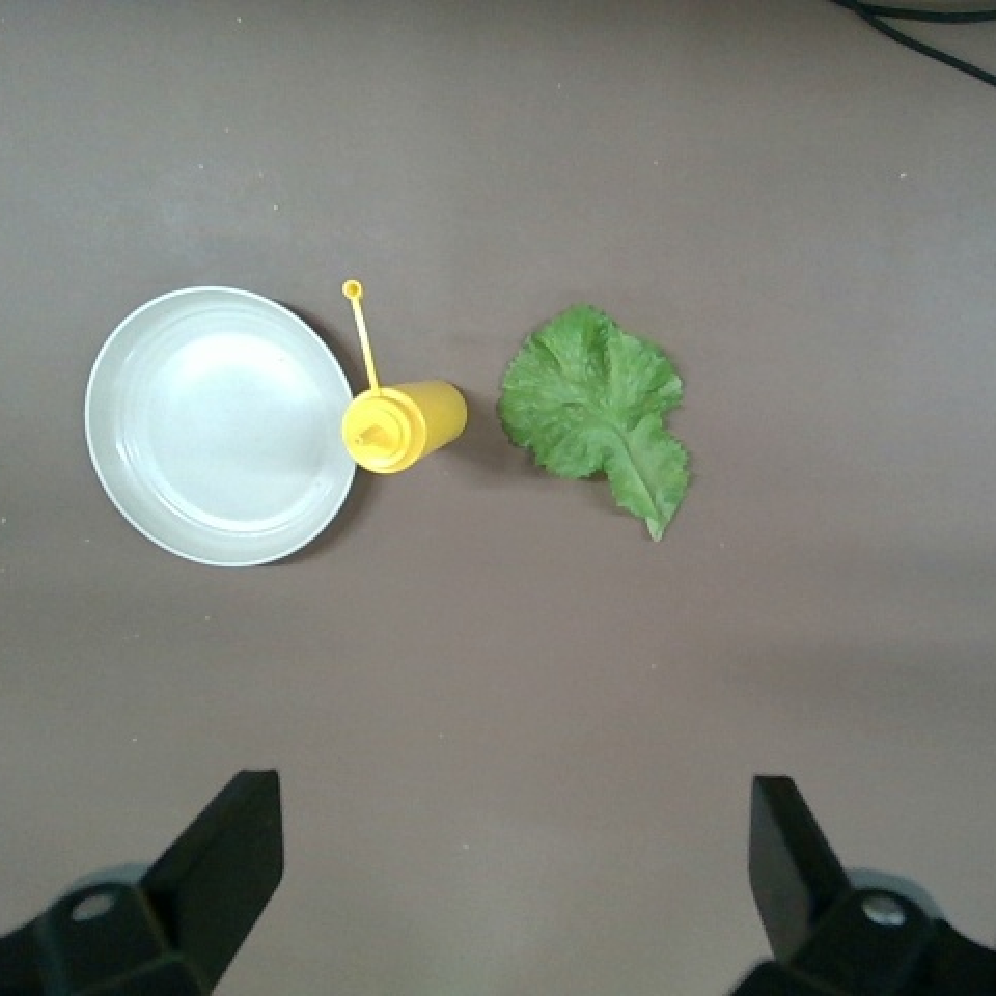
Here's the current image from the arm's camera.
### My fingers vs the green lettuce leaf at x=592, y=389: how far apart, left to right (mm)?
26 mm right

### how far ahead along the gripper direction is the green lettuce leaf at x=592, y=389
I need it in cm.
41.0 cm

